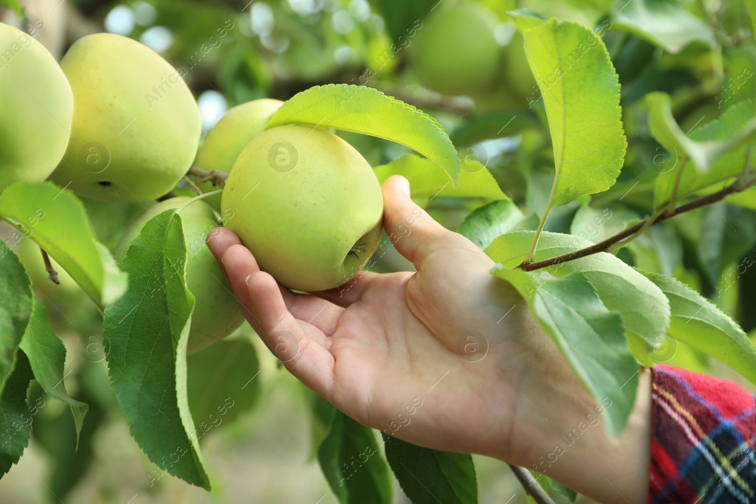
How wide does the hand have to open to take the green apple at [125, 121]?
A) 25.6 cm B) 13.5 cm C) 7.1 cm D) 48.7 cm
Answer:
C) 7.1 cm
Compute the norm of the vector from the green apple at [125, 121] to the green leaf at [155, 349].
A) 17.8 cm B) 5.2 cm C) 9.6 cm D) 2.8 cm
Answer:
C) 9.6 cm
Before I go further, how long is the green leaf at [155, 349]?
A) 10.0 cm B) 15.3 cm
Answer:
A) 10.0 cm
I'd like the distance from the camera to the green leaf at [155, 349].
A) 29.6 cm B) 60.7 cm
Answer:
A) 29.6 cm
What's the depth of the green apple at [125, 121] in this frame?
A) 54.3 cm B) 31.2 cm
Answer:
B) 31.2 cm
